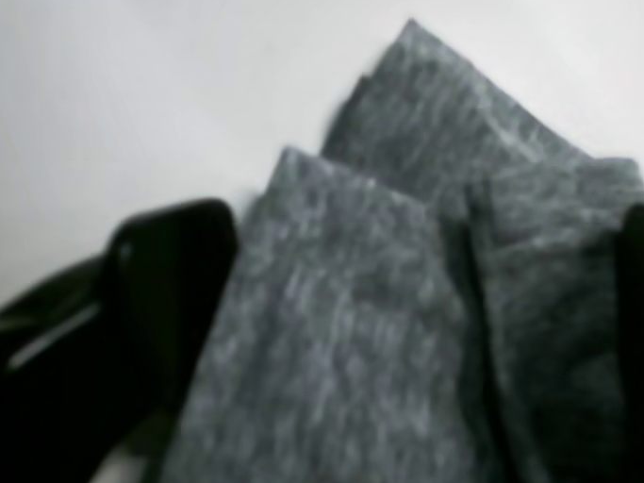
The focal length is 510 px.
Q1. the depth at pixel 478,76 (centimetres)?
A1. 14.1 centimetres

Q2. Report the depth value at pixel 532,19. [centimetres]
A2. 15.6 centimetres

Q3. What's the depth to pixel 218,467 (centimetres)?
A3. 8.9 centimetres

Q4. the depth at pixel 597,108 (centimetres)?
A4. 15.4 centimetres

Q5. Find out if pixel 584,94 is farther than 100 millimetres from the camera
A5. yes

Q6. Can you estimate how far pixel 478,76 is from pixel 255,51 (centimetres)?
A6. 6.0 centimetres

